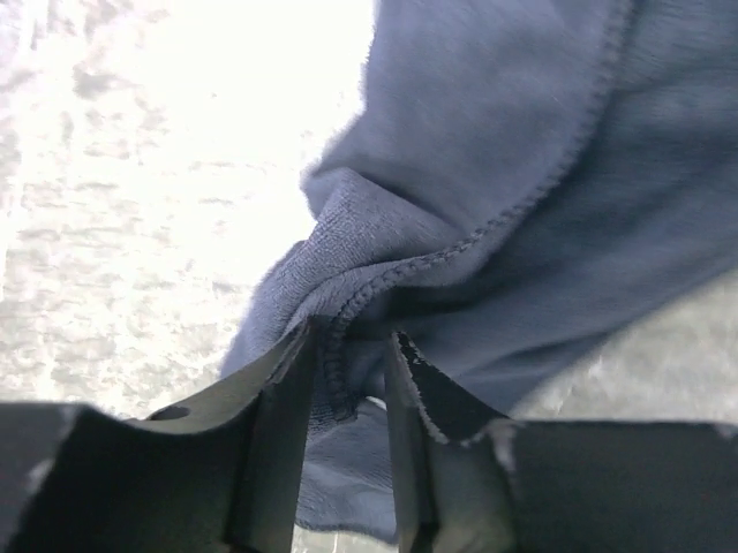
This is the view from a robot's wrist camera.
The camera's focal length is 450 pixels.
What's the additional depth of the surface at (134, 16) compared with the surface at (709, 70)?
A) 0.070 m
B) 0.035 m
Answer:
B
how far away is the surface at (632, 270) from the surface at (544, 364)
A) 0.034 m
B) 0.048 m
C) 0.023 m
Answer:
B
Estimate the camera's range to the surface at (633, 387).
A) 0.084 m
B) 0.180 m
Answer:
B
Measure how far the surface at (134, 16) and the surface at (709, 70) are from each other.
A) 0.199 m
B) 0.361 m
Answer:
A
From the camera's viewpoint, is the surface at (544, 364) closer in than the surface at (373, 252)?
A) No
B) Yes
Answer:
A
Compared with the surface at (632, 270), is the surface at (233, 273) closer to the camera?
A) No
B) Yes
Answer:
A
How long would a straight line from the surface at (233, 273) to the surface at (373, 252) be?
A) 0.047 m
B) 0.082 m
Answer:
B
